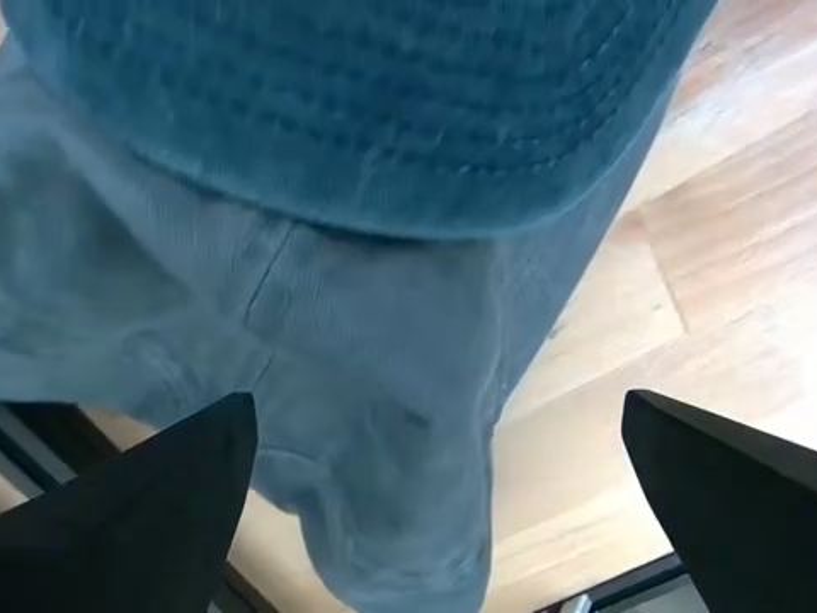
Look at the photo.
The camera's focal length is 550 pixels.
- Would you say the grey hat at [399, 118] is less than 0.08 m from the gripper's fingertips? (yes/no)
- Yes.
